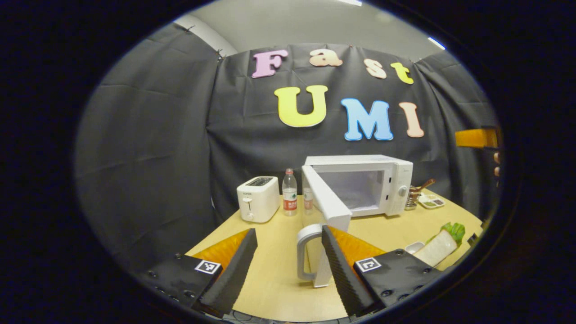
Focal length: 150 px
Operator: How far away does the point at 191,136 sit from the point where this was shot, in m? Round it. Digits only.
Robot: 0.73
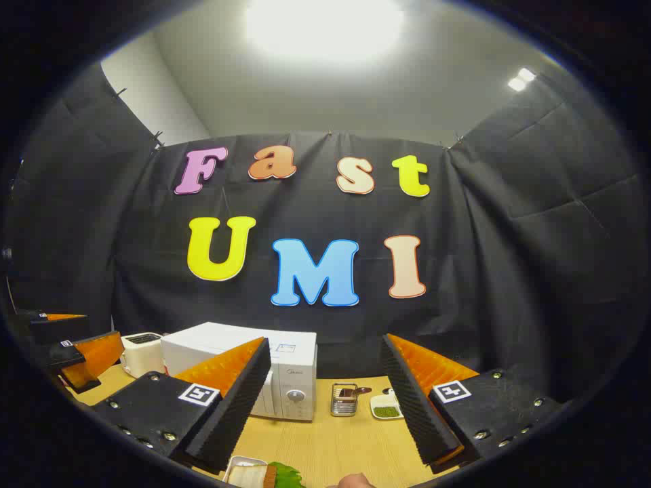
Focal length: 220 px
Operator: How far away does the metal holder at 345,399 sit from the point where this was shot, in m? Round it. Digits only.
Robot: 0.44
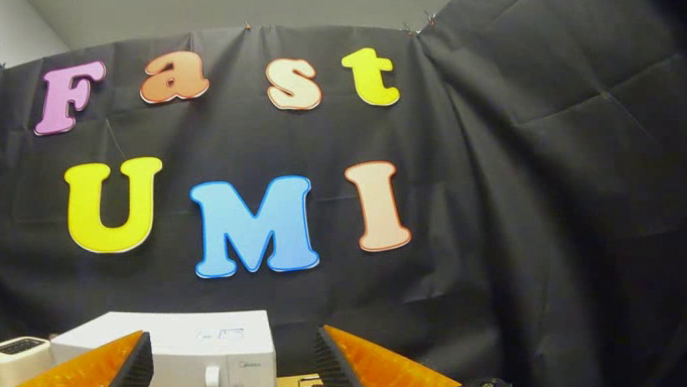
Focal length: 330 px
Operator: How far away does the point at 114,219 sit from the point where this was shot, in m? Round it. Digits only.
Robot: 0.73
